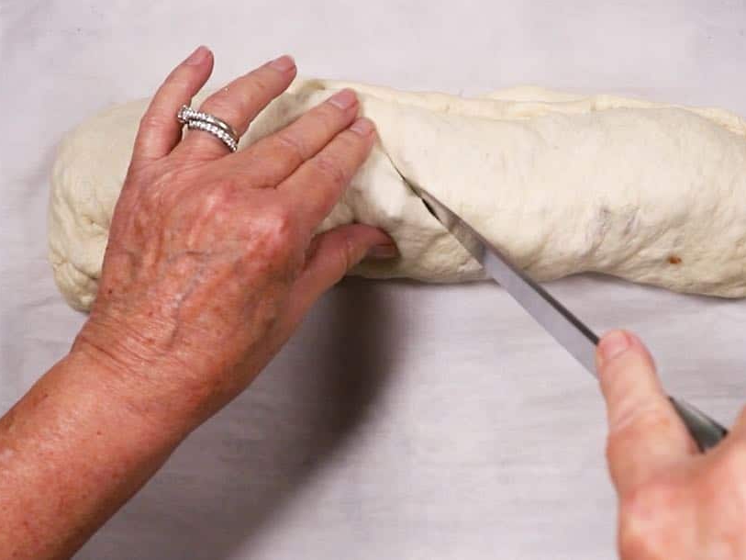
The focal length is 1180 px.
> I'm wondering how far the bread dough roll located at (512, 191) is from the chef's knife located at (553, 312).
The distance from the chef's knife located at (553, 312) to the bread dough roll located at (512, 191) is 9.8 centimetres.
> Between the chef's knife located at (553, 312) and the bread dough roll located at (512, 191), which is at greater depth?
For the chef's knife located at (553, 312) versus the bread dough roll located at (512, 191), the deeper object is the bread dough roll.
